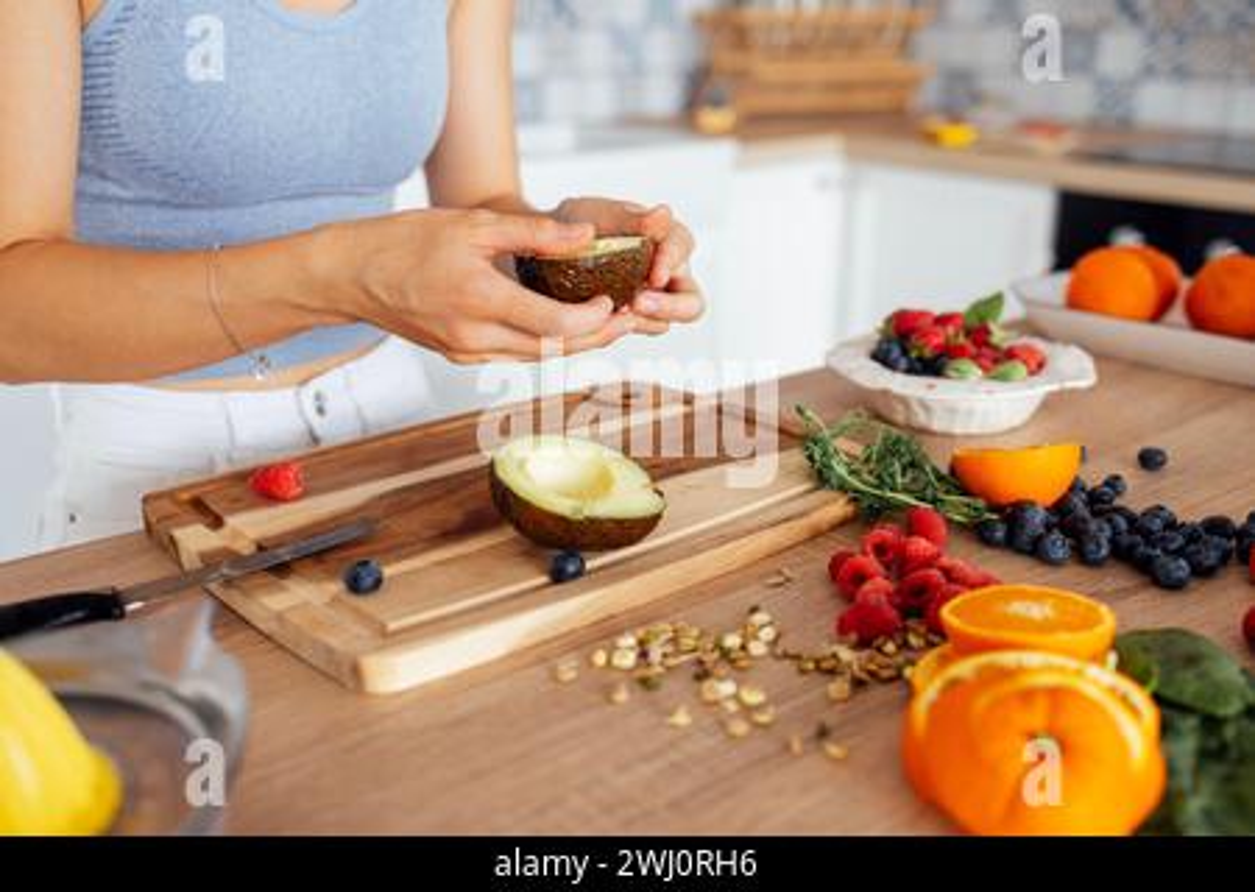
Is the avocado half @ <573, 494> more than 200 cm from where the picture was taken? (yes/no)

No.

When you look at this picture and think about how far things are from the camera, which would you say is nearer, the white bowl @ <960, 394> or the orange @ <1030, 734>?

The orange.

The bowl of berries @ <960, 369>: more than 200 cm from the lens or not? (yes/no)

No.

How far off is the green herb sprig from whoever took this picture?

97.5 cm.

Checking: how far is the point at <411, 726> from my camera right now?

80.0 cm.

